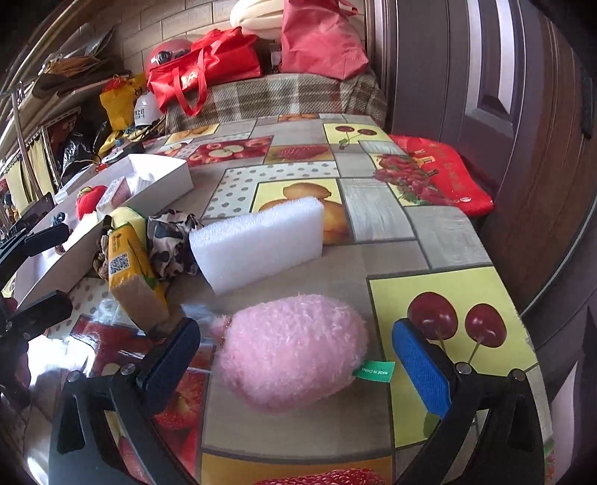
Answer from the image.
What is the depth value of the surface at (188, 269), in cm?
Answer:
17.3 cm
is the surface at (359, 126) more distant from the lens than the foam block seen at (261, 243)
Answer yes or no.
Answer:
Yes
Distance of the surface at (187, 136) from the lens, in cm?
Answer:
50.8 cm
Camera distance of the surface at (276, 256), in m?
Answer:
0.159 m
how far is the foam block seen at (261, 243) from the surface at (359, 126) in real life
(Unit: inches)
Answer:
16.7 in
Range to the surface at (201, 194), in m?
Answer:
0.275 m
